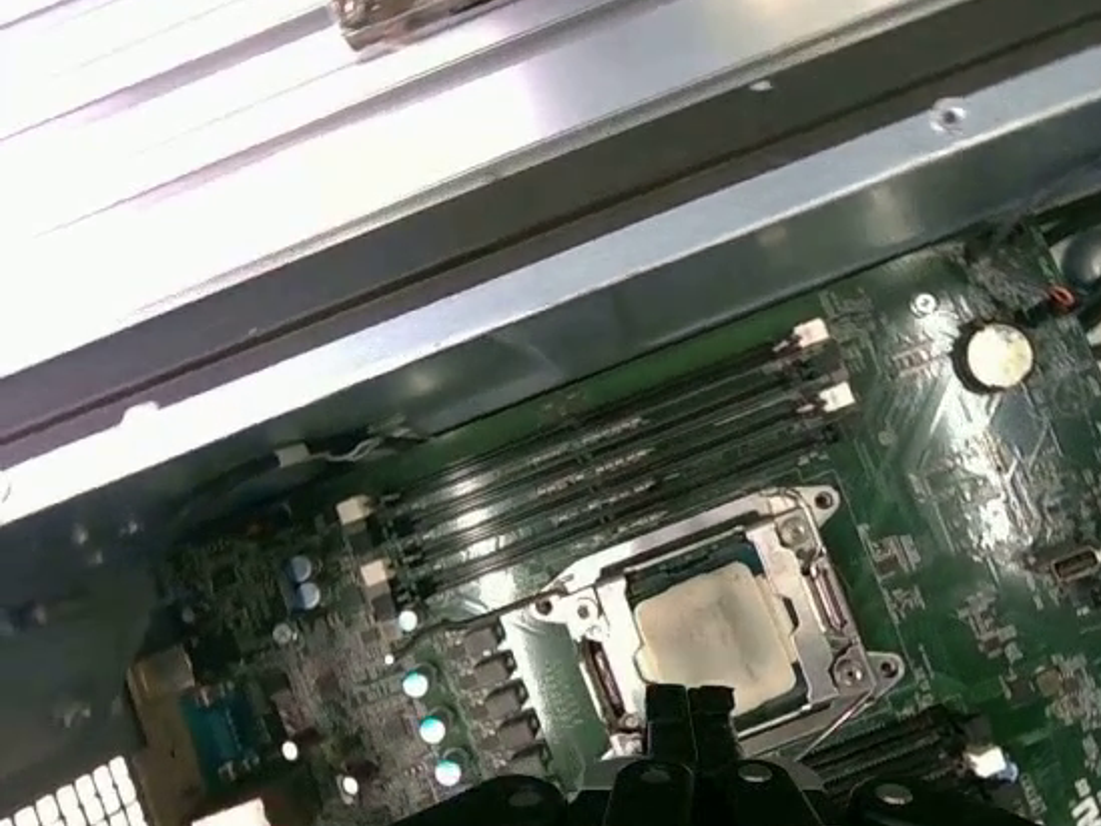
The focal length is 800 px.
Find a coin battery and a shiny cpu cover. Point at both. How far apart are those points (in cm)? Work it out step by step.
Coin battery: at (993, 351), depth ≈ 24.4 cm
Shiny cpu cover: at (718, 636), depth ≈ 24.1 cm
Gap across the image ≈ 12.1 cm
Depth gap = 24.4 - 24.1 = 0.3 cm
Distance = √(gap across the image² + depth gap²) = √(12.1² + 0.3²) = 12.1 cm
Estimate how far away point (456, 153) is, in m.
0.288
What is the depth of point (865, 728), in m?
0.245
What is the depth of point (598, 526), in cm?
25.1
